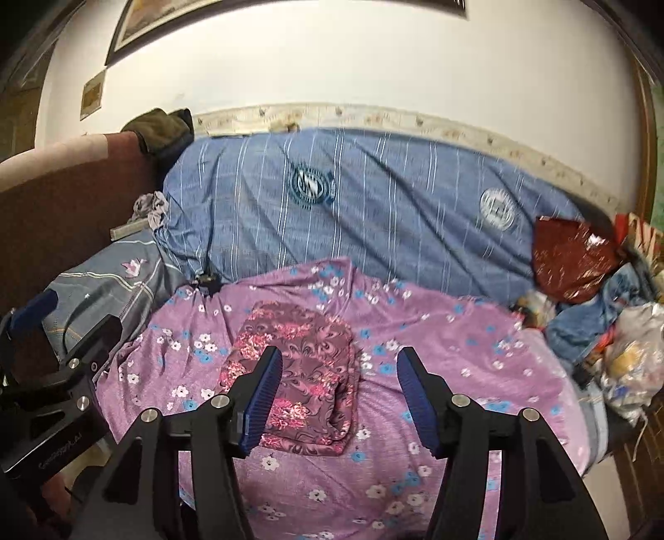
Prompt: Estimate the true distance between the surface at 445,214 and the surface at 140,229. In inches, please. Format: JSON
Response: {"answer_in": 45.3}

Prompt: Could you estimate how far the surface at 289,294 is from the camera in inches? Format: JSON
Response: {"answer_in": 27.7}

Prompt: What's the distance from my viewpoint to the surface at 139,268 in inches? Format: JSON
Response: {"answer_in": 24.0}

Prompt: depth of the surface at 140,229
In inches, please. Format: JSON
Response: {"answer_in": 32.2}

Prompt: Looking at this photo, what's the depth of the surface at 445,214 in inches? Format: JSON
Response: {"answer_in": 26.1}

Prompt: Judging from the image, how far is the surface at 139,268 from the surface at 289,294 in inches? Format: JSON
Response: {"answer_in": 19.4}

